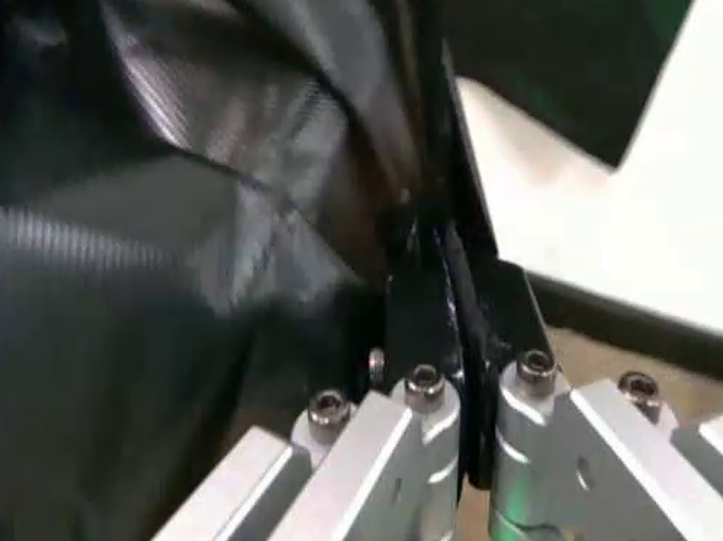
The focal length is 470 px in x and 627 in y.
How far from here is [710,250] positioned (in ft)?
1.37

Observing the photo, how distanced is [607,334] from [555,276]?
0.08 meters

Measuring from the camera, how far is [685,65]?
0.34 meters

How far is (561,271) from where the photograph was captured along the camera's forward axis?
0.49m

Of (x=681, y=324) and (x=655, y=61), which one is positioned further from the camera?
(x=681, y=324)

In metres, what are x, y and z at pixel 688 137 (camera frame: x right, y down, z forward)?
(0.274, -0.084, 0.367)

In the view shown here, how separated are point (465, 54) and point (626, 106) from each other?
126 mm

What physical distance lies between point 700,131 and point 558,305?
19.4 cm

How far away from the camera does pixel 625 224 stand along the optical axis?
432 mm

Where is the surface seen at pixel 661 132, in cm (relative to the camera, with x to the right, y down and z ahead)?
(25.3, -8.7, 37.2)

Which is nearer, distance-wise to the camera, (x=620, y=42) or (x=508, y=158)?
(x=620, y=42)

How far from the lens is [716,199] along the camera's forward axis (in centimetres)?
38.9

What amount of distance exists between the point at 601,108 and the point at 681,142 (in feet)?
0.33

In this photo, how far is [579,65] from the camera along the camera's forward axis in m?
0.33

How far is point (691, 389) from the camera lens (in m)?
0.48

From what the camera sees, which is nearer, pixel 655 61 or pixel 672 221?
pixel 655 61

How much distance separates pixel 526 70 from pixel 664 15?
3.78 inches

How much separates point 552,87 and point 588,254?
175mm

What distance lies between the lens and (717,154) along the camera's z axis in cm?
36.7

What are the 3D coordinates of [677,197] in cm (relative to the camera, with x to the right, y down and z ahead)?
(28.6, -4.9, 40.1)

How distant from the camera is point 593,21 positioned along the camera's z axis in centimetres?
30.5
